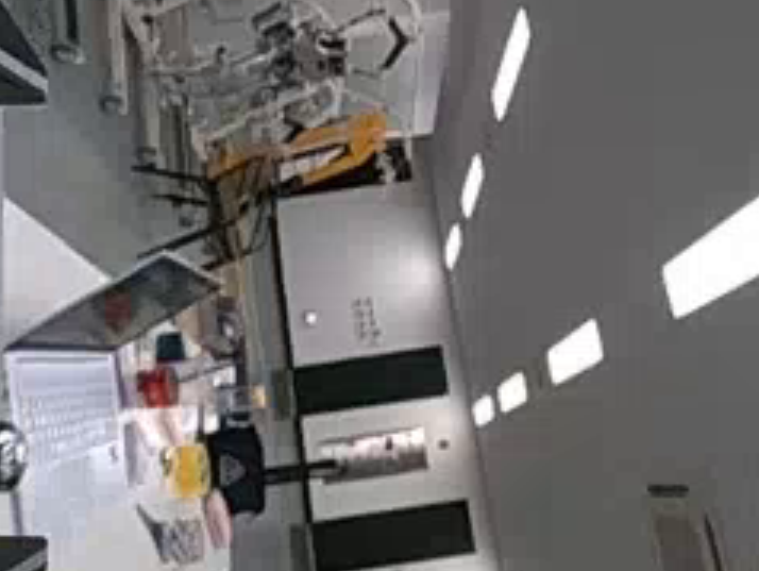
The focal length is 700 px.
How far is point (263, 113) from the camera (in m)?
4.542
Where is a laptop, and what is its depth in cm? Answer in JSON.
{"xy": [58, 358], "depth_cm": 98.2}
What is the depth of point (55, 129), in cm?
292.1
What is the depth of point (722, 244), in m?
2.735
